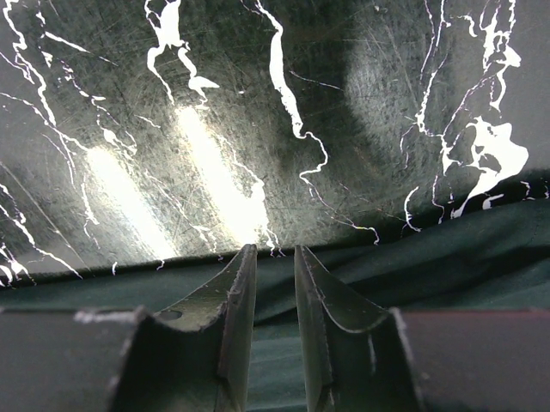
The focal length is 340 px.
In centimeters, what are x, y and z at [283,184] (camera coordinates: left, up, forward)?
(-0.3, 1.4, 18.1)

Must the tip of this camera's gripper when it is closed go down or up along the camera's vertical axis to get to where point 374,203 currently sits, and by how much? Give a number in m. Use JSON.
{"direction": "up", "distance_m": 0.023}

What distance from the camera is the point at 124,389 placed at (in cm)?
3.5

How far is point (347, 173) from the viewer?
176 mm

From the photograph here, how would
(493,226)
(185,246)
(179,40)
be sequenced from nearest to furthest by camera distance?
1. (179,40)
2. (493,226)
3. (185,246)

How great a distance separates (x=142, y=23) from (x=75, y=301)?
0.600 ft

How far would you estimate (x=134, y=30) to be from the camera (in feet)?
0.476

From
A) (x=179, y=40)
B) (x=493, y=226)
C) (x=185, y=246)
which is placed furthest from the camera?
(x=185, y=246)

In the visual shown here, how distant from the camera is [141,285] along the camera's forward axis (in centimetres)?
21.9

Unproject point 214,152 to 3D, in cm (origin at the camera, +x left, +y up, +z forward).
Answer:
(3.3, 3.0, 17.3)

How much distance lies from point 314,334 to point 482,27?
0.461 feet

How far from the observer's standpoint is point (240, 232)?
0.199 m

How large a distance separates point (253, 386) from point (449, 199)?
0.641 ft

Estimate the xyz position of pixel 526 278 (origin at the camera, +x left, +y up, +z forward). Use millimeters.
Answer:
(-137, -38, 184)

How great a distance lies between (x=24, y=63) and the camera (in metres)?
0.155

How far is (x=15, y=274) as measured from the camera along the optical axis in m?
0.229

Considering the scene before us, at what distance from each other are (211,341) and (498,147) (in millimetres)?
167

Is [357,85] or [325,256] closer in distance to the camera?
[357,85]

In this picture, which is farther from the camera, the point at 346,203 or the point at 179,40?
the point at 346,203

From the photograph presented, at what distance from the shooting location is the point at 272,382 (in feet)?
0.843

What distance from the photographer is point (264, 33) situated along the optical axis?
0.143 meters

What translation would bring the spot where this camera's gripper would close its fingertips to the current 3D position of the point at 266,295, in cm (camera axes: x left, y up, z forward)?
(0.5, -3.4, 5.9)

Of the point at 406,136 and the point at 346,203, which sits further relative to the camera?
the point at 346,203

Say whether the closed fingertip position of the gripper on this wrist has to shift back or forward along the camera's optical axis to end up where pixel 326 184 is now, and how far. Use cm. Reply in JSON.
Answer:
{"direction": "forward", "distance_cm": 3.1}

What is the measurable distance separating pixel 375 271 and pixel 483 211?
2.61 inches

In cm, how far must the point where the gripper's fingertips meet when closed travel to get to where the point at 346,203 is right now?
5.8
